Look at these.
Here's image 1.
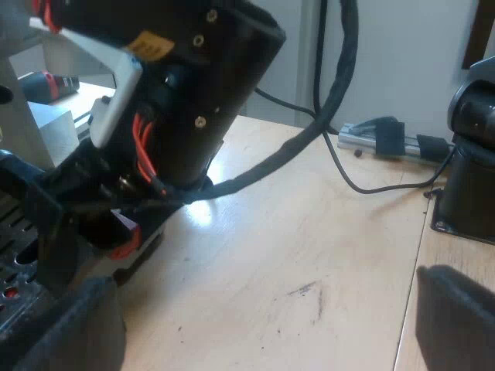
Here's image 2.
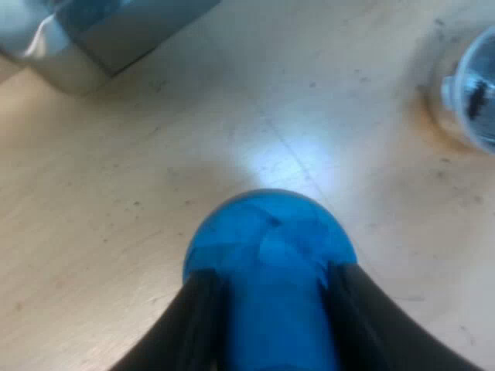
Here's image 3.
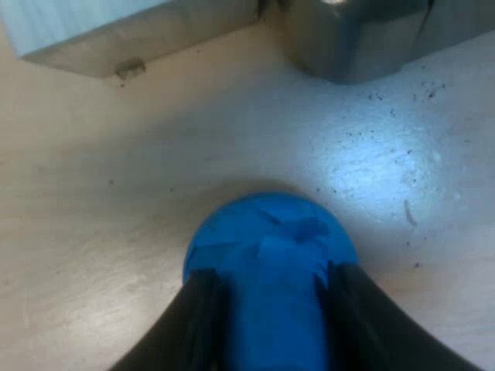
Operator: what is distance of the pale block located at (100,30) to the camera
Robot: 3.7 inches
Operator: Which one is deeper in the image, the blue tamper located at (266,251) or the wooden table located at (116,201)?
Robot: the wooden table
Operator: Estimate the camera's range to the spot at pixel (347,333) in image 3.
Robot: 3.7 inches
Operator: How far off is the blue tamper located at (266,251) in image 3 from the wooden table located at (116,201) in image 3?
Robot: 2.5 inches
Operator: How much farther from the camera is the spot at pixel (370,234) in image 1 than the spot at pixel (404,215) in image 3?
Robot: 14.1 inches
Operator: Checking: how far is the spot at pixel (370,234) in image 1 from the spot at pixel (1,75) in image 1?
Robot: 15.4 inches
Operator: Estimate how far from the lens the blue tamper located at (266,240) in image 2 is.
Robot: 4.2 inches
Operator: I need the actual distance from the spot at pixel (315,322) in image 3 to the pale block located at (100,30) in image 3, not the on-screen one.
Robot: 2.8 inches
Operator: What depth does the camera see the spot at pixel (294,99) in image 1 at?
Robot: 55.9 inches
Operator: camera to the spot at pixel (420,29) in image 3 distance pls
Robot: 4.1 inches
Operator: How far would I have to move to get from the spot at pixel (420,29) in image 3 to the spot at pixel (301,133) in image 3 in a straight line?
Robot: 1.9 inches
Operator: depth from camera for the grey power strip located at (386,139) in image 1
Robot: 24.6 inches
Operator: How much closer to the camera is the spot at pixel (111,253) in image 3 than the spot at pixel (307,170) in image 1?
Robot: 18.1 inches
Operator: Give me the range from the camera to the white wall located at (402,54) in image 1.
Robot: 54.1 inches
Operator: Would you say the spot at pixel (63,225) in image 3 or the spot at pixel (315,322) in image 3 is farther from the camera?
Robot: the spot at pixel (63,225) in image 3
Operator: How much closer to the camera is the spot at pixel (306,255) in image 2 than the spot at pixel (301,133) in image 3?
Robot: 1.4 inches
